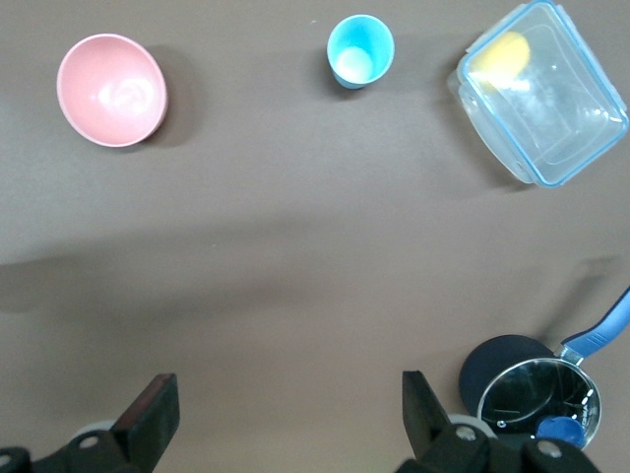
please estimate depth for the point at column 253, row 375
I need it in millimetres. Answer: About 602 mm.
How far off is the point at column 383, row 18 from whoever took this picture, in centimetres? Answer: I'd estimate 50.7 cm.
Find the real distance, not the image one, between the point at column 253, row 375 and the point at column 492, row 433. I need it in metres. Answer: ~0.362 m
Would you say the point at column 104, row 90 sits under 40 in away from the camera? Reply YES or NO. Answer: YES
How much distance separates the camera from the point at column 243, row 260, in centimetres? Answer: Approximately 56.7 cm.
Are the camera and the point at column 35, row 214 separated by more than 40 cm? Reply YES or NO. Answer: YES
